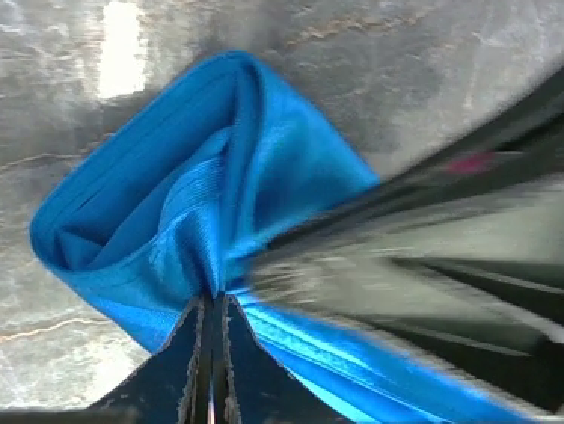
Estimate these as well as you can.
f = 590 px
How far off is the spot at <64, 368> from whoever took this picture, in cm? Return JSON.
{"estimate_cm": 17.1}

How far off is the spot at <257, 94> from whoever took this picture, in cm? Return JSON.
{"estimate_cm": 14.8}

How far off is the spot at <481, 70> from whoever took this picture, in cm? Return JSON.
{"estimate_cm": 20.5}

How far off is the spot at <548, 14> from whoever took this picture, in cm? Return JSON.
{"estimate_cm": 20.9}

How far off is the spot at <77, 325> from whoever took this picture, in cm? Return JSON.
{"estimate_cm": 16.7}

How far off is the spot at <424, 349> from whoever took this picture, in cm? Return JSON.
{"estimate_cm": 14.6}

